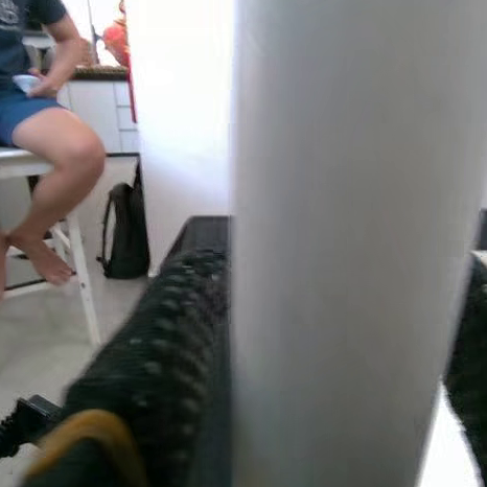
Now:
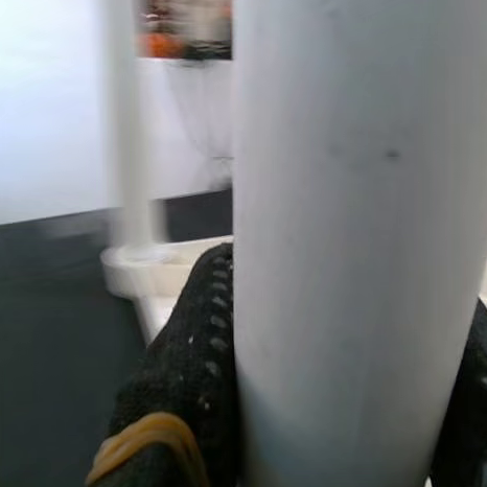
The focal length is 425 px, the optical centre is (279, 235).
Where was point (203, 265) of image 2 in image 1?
on the gripper
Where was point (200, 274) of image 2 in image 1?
on the gripper
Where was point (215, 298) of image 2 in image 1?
on the gripper
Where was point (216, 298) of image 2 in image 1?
on the gripper
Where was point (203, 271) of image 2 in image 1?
on the gripper
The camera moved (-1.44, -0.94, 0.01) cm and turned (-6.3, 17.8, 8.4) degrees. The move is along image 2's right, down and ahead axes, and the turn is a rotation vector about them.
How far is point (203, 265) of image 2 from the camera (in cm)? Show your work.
Match in image 1: it moves with the camera, so can't triangulate
Estimated depth ≈ 7.4 cm
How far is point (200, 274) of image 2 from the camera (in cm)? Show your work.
Match in image 1: it moves with the camera, so can't triangulate
Estimated depth ≈ 7.2 cm
